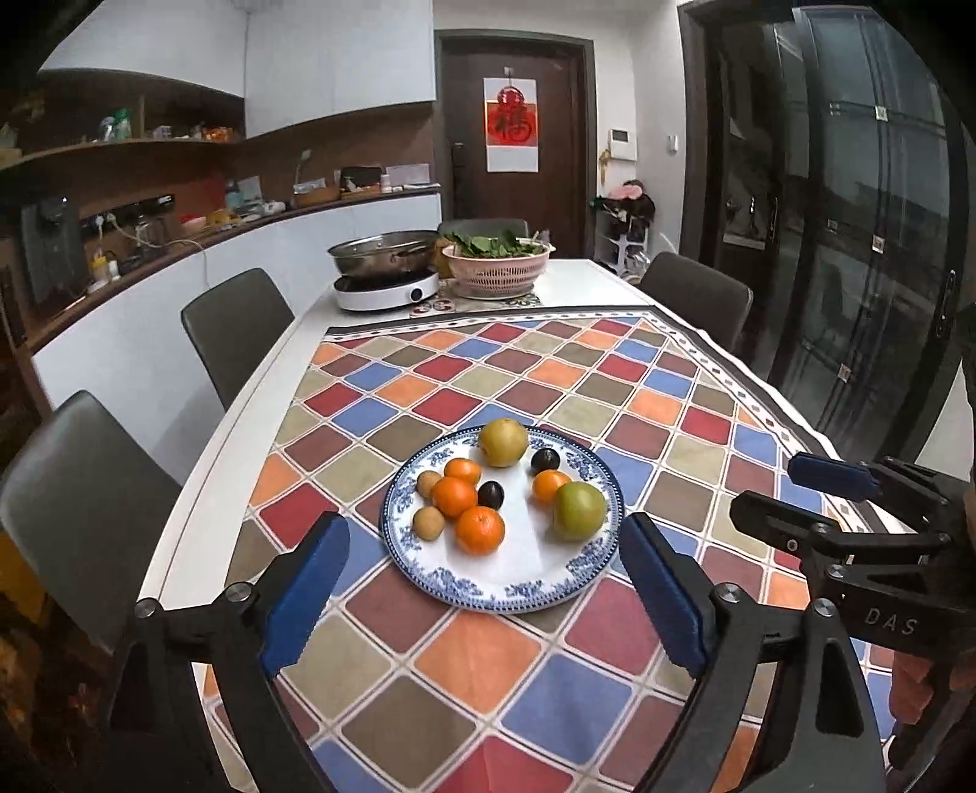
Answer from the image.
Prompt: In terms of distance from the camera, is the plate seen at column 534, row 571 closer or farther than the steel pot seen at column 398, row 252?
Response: Closer

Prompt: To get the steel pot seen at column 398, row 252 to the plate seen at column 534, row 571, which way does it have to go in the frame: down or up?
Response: Down

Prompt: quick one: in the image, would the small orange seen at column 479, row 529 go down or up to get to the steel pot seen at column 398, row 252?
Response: Up

